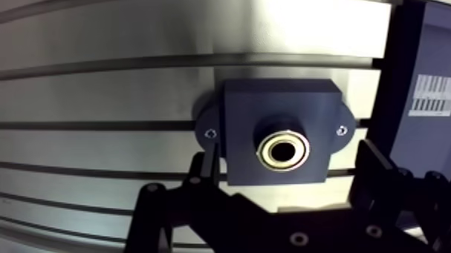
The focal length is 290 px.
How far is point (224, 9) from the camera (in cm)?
17.0
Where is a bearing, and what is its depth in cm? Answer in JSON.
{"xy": [262, 151], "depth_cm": 18.3}
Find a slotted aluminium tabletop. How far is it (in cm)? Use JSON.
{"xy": [111, 93], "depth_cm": 19.6}
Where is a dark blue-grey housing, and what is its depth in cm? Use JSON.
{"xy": [275, 104], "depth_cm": 17.5}
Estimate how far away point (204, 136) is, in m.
0.203
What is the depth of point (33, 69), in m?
0.189
